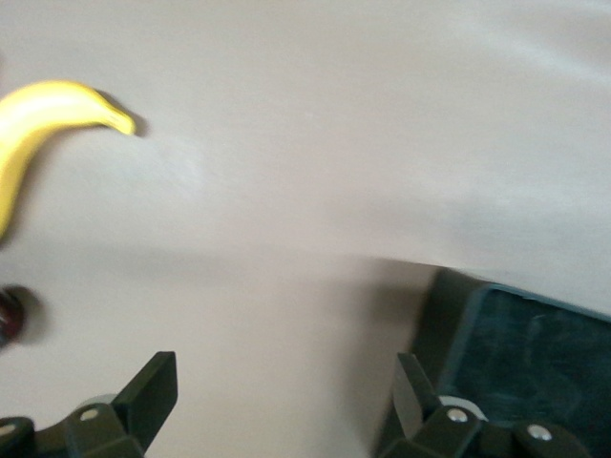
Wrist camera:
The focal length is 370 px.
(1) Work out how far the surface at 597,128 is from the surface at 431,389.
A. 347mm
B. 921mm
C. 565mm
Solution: A
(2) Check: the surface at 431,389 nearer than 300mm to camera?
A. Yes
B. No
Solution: A
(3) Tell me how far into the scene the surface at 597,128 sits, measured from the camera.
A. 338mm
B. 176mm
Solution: A
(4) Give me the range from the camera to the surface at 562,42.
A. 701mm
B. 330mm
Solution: B
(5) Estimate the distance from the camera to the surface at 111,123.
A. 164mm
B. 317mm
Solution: B
